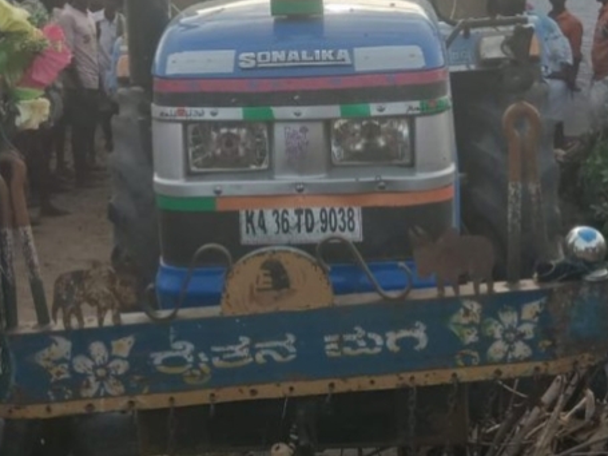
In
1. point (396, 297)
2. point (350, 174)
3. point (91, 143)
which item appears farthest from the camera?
point (91, 143)

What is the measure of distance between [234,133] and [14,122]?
949mm

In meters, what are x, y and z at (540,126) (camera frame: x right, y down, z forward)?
(0.64, -0.28, 3.28)

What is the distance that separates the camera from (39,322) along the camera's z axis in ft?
10.1

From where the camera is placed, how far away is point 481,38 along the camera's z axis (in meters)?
5.58

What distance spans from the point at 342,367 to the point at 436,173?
1.26 metres

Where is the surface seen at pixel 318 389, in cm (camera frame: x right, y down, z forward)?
(4, 41, 304)

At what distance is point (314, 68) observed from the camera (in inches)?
160

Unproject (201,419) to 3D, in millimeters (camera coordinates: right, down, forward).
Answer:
(-285, 530, 3355)

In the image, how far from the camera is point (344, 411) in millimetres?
3403

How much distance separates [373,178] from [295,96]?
378mm

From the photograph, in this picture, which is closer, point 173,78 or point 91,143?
point 173,78

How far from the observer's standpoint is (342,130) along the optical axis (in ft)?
13.4

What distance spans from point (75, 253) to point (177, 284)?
4.33 m

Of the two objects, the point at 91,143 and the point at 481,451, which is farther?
the point at 91,143

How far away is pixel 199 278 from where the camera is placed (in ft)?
13.4

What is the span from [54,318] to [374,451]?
1.34 m

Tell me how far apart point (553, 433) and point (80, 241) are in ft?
19.5

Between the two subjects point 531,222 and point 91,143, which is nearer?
point 531,222

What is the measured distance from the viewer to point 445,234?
3037mm

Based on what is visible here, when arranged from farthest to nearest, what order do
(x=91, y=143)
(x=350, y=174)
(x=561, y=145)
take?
(x=91, y=143) > (x=561, y=145) > (x=350, y=174)

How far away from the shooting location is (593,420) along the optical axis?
3.55m

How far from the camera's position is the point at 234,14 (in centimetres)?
444
